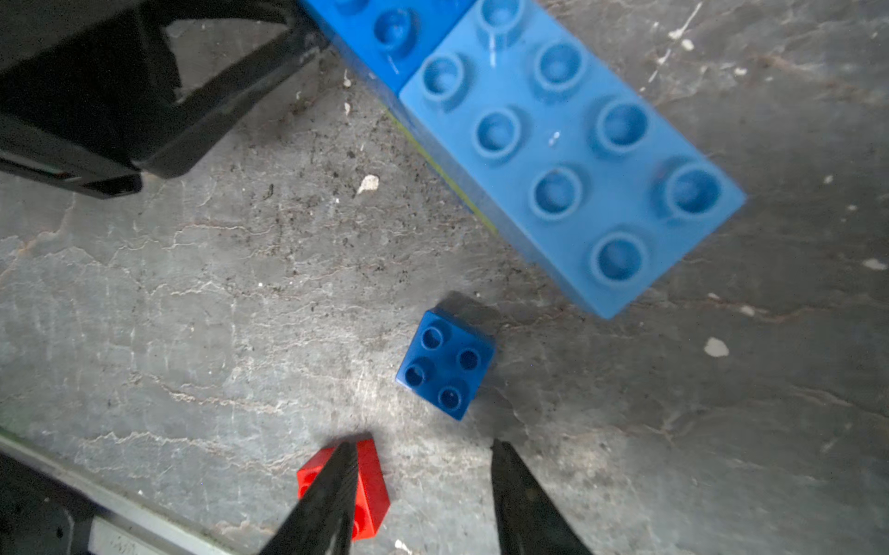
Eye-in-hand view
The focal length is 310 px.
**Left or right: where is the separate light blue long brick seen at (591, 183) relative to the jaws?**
Right.

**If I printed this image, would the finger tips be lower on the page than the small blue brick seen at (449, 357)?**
Yes.

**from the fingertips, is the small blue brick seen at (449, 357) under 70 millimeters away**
Yes.

